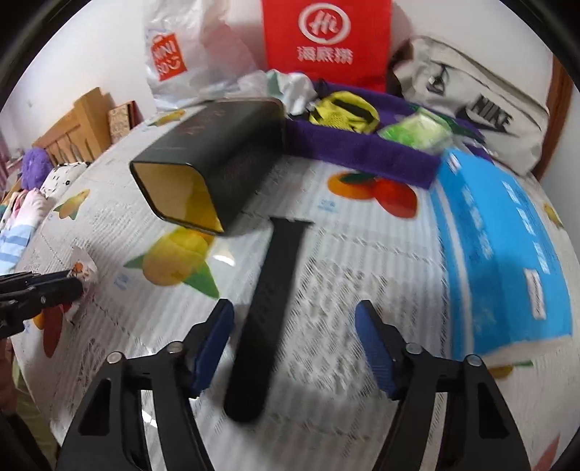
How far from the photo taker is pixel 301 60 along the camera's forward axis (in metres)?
0.30

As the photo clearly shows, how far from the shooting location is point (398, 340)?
7.7cm

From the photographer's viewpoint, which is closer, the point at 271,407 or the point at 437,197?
the point at 271,407

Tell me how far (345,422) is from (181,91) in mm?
513

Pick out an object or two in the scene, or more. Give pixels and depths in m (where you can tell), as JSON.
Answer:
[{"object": "blue tissue pack", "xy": [500, 253]}, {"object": "purple cloth tray", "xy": [362, 148], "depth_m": 0.182}, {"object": "dark tin", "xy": [214, 163], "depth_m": 0.115}, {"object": "black watch strap", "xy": [268, 308], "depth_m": 0.123}]

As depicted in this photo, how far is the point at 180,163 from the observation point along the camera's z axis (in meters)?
0.11

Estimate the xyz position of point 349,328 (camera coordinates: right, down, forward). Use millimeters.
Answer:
(30, 45, 115)

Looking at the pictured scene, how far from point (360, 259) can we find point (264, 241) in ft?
0.21

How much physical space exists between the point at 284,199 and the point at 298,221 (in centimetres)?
2.7

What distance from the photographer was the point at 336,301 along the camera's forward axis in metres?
0.12

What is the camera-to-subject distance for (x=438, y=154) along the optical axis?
0.611 ft

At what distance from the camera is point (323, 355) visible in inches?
4.15

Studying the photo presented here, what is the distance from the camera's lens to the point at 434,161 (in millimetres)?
160

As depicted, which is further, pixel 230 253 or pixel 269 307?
pixel 230 253

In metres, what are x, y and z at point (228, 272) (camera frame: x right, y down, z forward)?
(-0.042, 0.016, 0.137)

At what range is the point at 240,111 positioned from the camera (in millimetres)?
149

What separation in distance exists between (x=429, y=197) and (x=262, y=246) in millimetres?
158

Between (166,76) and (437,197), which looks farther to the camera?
(166,76)
